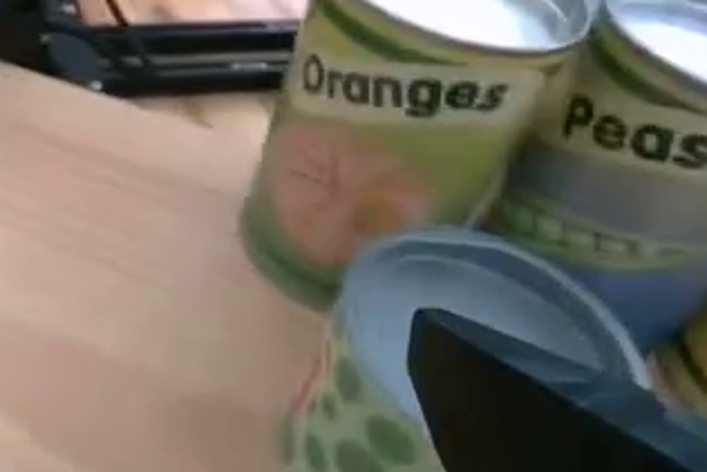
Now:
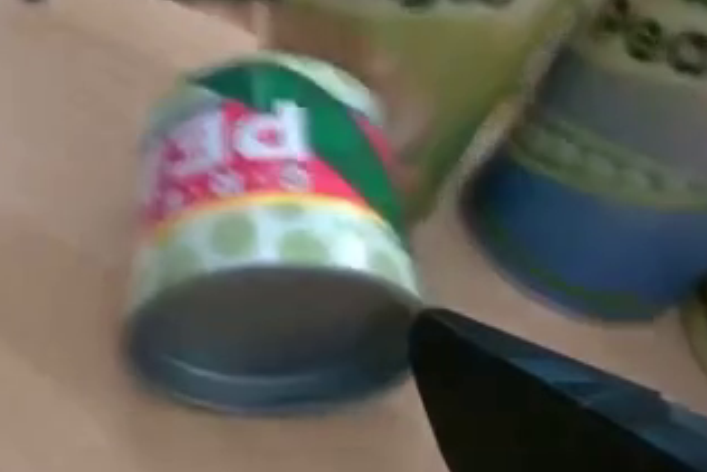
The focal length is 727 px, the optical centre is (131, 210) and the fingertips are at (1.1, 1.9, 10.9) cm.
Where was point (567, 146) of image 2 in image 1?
[550, 224]
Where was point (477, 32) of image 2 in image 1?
[473, 135]
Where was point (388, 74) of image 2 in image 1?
[391, 173]
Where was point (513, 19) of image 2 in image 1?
[503, 123]
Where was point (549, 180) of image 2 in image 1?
[538, 254]
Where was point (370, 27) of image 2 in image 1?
[378, 135]
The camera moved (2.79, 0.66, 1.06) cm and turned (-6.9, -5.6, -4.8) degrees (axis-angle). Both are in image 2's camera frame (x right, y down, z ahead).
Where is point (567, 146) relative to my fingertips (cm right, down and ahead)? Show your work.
Match in image 1: (550, 224)
Lens distortion: small
With the camera's turn undone = (550, 224) rotated by (6.9, 5.6, 4.8) degrees = (653, 175)
Parallax in x = 653 - 567 = 86 px
Pixels from centre = 653 - 131 = 522 px
Depth = (focal length * move right - pixels from centre * move ahead) / parallax = (727 * 2.79 - 522 * 1.06) / 86 = (2028.33 - 553.32) / 86 = 1475.01 / 86 = 17.2 cm
Right of the camera = (x - centre x) * depth / focal length = (567 - 131) * 17.2 / 727 = 10.3 cm
Down from the camera = (y - centre y) * depth / focal length = (146 - 210) * 17.2 / 727 = -1.5 cm
Offset = (right, down, depth) - fingertips = (10.3, -1.5, 17.2) - (1.1, 1.9, 10.9) = (9.2, -3.4, 6.3) cm
Would closing now pinch that exact spot? no
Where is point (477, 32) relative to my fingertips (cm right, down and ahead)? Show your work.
Match in image 1: (473, 135)
Lens distortion: small
With the camera's turn undone = (473, 135) rotated by (6.9, 5.6, 4.8) degrees = (581, 73)
Parallax in x = 581 - 477 = 104 px
Pixels from centre = 581 - 131 = 450 px
Depth = (focal length * move right - pixels from centre * move ahead) / parallax = (727 * 2.79 - 450 * 1.06) / 104 = (2028.33 - 477) / 104 = 1551.33 / 104 = 14.9 cm
Right of the camera = (x - centre x) * depth / focal length = (477 - 131) * 14.9 / 727 = 7.1 cm
Down from the camera = (y - centre y) * depth / focal length = (32 - 210) * 14.9 / 727 = -3.6 cm
Offset = (right, down, depth) - fingertips = (7.1, -3.6, 14.9) - (1.1, 1.9, 10.9) = (6.0, -5.5, 4.0) cm
Would closing now pinch that exact spot? no
